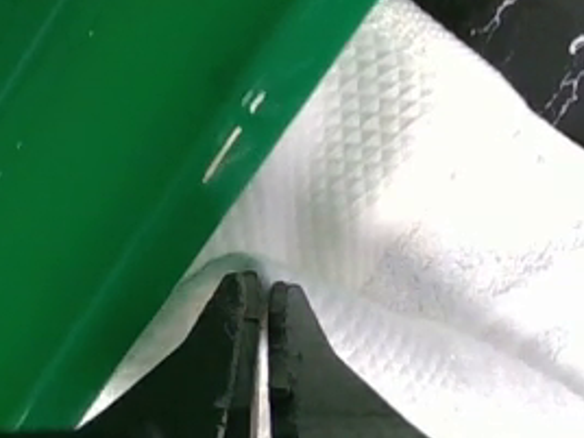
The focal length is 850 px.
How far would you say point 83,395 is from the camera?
0.409 ft

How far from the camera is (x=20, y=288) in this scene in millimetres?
133

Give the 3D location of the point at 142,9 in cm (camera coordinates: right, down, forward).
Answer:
(-2.4, -3.3, 13.4)

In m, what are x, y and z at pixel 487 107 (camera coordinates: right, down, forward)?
(0.048, -0.028, 0.211)

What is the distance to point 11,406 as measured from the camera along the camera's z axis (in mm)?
126

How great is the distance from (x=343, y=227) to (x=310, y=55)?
4.21 inches

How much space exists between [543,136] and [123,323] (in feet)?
0.48

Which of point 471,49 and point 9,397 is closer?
point 9,397

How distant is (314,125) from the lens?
19.8cm

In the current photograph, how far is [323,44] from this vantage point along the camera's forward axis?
0.11 metres

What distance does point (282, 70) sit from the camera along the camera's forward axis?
11.0 cm

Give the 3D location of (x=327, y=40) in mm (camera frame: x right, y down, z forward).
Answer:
(5, -23, 111)

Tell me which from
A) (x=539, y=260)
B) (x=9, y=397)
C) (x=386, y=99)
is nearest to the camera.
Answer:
(x=9, y=397)

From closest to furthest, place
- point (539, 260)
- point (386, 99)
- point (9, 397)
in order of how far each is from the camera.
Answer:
point (9, 397)
point (386, 99)
point (539, 260)

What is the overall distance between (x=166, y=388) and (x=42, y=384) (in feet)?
0.11

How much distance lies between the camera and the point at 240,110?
11.1 cm

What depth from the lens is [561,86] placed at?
230 mm

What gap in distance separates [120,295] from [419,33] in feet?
0.35

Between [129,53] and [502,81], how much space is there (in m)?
0.11

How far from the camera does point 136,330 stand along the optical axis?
12.2 centimetres

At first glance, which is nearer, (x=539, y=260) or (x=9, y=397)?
(x=9, y=397)

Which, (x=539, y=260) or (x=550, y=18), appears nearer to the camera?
(x=550, y=18)
